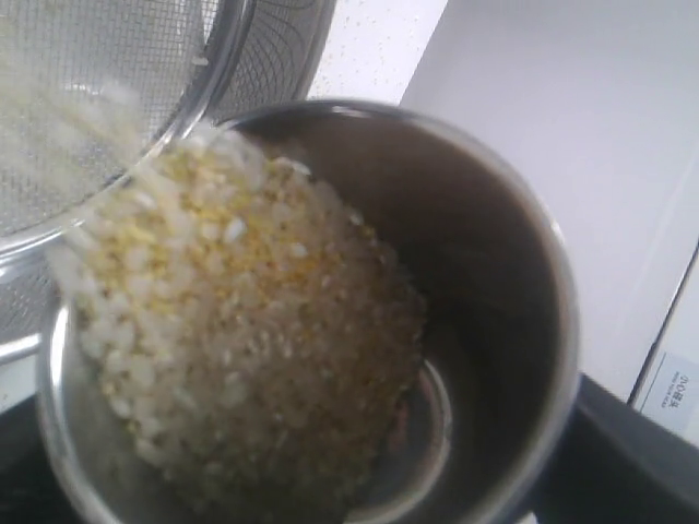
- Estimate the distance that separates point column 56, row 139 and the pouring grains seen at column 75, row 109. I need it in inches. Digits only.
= 0.5
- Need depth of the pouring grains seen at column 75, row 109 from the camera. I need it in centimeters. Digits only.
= 19.5
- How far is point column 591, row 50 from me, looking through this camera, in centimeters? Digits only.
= 93.7
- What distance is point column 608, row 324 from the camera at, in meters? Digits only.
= 0.852
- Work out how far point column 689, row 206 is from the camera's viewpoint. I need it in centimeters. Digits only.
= 85.2
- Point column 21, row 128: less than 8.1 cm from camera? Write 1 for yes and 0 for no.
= 0
